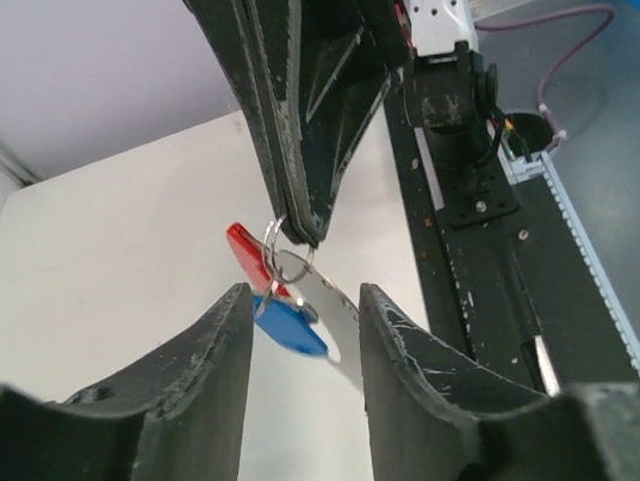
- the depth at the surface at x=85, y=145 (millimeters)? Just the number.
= 932
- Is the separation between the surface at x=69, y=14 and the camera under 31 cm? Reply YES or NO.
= NO
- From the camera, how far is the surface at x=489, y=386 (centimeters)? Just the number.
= 7.8
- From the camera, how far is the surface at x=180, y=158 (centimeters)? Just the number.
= 80.4
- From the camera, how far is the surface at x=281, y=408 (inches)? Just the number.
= 19.7
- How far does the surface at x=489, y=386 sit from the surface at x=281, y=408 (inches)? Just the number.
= 17.7
